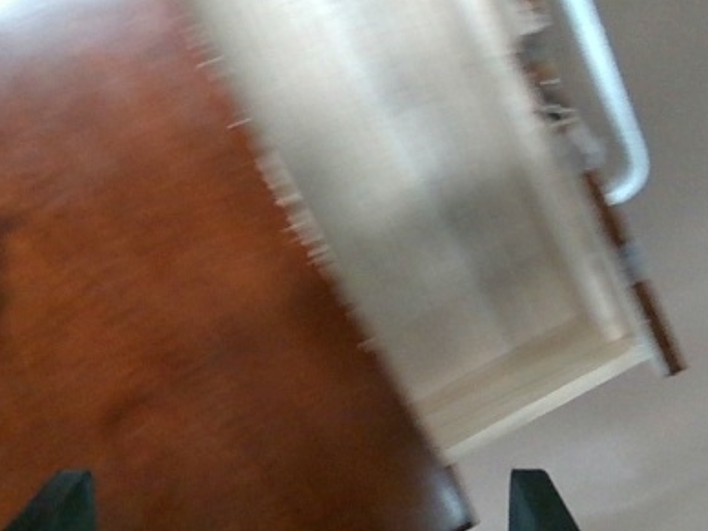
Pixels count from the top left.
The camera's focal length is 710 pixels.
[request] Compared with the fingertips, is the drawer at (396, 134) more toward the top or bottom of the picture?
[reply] top
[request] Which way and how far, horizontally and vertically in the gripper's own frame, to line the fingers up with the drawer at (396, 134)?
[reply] 3.5 centimeters right, then 9.3 centimeters up
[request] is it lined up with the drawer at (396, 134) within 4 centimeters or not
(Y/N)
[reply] N
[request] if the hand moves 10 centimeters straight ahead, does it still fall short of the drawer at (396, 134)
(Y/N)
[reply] Y
